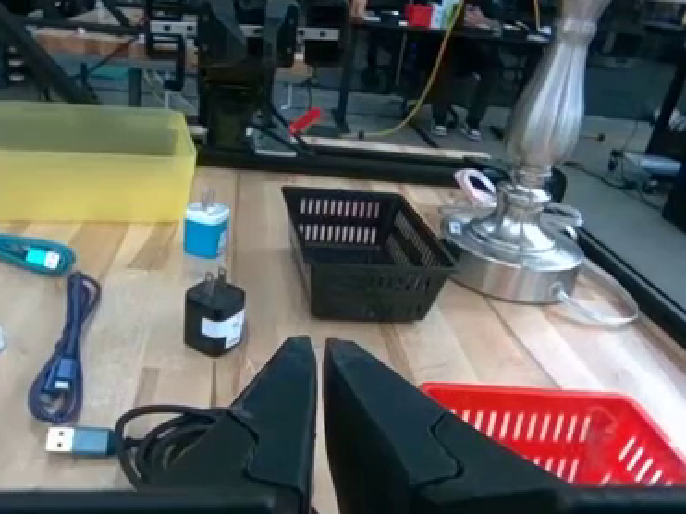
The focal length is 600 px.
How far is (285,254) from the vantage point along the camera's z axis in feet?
1.77

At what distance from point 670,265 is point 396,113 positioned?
2.03 metres

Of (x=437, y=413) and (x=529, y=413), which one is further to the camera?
(x=529, y=413)

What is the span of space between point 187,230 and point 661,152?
4.14m

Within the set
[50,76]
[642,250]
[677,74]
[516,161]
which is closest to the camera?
[516,161]

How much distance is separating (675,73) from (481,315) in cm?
406.6

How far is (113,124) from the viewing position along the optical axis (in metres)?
0.66

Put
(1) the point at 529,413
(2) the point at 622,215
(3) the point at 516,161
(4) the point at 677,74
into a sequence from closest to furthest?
(1) the point at 529,413
(3) the point at 516,161
(2) the point at 622,215
(4) the point at 677,74

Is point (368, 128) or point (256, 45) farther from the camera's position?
point (368, 128)

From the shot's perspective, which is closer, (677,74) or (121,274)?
(121,274)

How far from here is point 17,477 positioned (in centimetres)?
27.0

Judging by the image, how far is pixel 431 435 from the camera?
0.07 meters

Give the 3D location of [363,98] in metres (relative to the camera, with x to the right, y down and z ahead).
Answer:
(0.129, -1.113, 4.304)

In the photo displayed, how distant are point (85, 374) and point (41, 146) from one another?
407 mm

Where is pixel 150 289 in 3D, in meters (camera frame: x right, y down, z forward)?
(-0.148, 0.025, 0.448)

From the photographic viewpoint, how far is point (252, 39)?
21.68 inches

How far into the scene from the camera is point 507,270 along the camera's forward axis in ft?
1.71

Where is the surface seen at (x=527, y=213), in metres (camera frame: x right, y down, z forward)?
(0.158, -0.038, 0.544)

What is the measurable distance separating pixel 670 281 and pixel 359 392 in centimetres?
296.8

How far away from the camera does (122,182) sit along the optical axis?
52.7 centimetres

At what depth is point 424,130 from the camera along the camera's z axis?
4.15 metres

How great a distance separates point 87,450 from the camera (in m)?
0.29

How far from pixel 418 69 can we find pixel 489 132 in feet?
2.13
